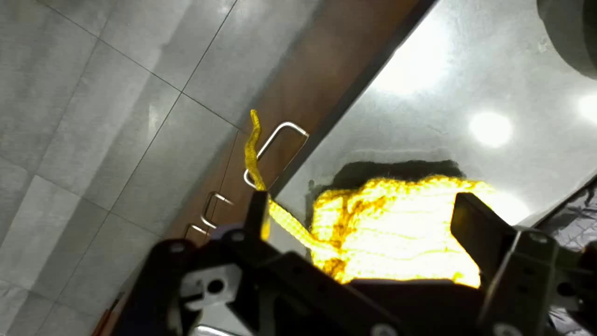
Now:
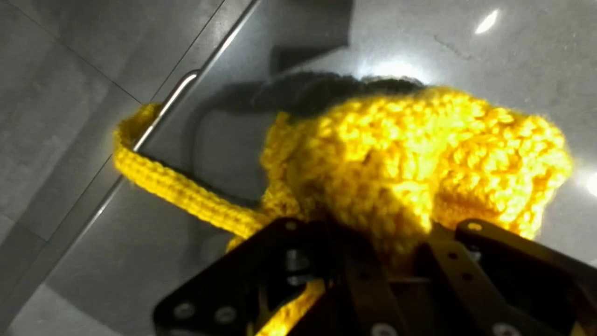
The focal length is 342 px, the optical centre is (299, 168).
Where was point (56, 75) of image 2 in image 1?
[100, 71]
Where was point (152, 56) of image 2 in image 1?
[182, 47]
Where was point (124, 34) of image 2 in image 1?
[156, 29]
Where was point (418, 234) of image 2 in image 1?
on the gripper
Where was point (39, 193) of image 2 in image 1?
[97, 173]
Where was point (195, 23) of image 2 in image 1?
[218, 13]
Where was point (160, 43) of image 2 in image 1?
[188, 34]
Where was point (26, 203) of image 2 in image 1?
[88, 182]
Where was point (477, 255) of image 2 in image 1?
on the gripper
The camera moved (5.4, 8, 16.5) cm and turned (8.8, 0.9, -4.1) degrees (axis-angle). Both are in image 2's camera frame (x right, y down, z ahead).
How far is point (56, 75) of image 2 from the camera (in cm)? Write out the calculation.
In image 1: (100, 71)
Lens distortion: small
Corrected for the turn = (100, 71) rotated by (-8.8, -0.9, 4.1) degrees = (105, 112)
Shift in x = 105 - 56 = 49 px
Pixels from centre = 105 - 299 = -194 px
Depth = (focal length × move right - pixels from centre × move ahead) / shift = (342 × 5.4 - (-194) × 16.5) / 49 = (1846.8 - (-3201)) / 49 = 5047.8 / 49 = 103.0 cm
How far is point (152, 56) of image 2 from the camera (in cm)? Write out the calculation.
In image 1: (182, 47)
Lens distortion: small
Corrected for the turn = (182, 47) rotated by (-8.8, -0.9, 4.1) degrees = (188, 95)
Shift in y = 95 - 56 = 39 px
Pixels from centre = 95 - 168 = -73 px
Depth = (focal length × move down - pixels from centre × move ahead) / shift = (342 × 8 - (-73) × 16.5) / 39 = (2736 - (-1204.5)) / 39 = 3940.5 / 39 = 101.0 cm
